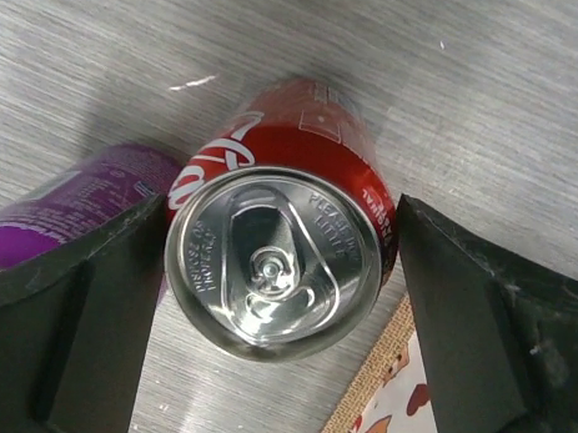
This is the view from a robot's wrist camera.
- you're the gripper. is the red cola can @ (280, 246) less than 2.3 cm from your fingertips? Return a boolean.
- False
